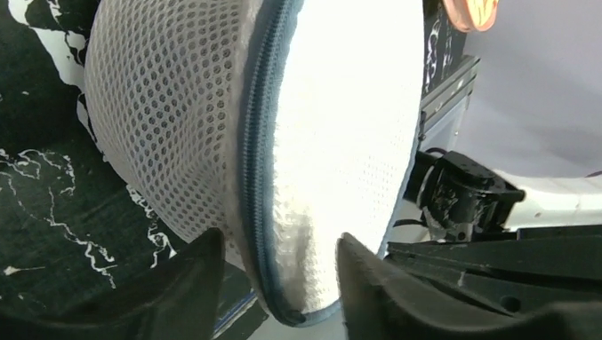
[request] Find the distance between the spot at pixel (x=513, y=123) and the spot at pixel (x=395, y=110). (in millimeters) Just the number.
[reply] 550
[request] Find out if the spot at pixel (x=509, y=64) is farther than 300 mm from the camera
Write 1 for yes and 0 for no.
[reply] 1
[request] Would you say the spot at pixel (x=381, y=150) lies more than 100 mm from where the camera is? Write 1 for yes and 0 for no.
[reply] 1
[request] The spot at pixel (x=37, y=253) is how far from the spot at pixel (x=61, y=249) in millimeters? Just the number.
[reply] 11
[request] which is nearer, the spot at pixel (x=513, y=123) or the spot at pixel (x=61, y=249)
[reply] spot at pixel (x=61, y=249)
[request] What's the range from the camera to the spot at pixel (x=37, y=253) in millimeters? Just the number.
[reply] 182
